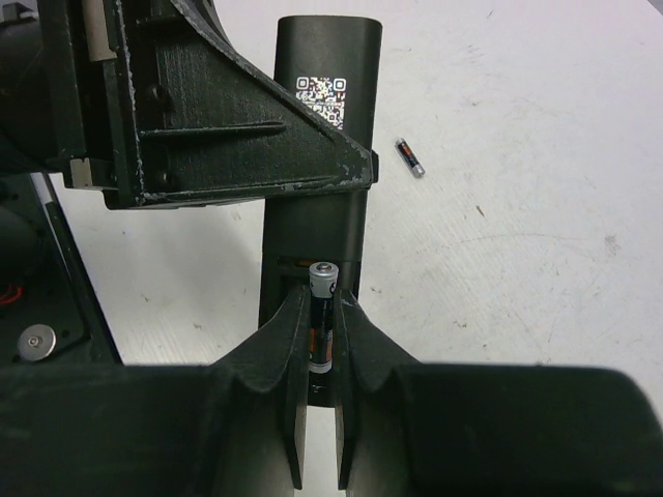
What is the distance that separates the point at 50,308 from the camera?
0.337 m

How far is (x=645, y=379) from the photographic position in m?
0.348

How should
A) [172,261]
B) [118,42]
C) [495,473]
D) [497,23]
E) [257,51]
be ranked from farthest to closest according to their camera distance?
[497,23], [257,51], [172,261], [118,42], [495,473]

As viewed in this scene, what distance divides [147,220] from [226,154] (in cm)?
26.2

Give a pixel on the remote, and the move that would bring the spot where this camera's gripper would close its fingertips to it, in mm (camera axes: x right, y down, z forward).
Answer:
[317, 212], offset (-2, -32, 5)

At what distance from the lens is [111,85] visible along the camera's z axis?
134 millimetres

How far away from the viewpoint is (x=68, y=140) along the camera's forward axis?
0.133 meters

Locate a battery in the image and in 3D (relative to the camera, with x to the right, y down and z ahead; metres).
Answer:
(322, 329), at (-0.002, 0.029, 0.146)

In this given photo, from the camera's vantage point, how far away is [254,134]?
14.5cm

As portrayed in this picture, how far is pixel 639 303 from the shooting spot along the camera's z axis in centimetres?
36.9

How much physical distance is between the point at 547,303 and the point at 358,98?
30.4 cm

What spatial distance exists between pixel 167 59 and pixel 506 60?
0.426 metres

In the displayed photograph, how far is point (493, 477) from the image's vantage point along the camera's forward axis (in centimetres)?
2.9

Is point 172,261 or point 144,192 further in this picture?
point 172,261

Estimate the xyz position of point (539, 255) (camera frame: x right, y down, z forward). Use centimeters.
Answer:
(19.7, 0.8, 38.0)

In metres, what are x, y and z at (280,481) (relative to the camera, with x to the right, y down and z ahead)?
(-0.008, 0.041, 0.070)

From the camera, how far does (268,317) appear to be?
6.44 inches

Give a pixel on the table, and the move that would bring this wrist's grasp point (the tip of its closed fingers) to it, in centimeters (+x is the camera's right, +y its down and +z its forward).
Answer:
(498,206), offset (16.7, -5.8, 24.5)

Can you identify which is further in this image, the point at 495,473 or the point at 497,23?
the point at 497,23

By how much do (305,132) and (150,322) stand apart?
268 millimetres
